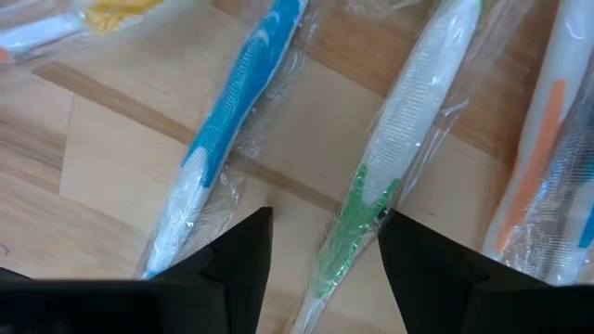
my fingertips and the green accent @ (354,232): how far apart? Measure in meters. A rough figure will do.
My estimate: 0.01 meters.
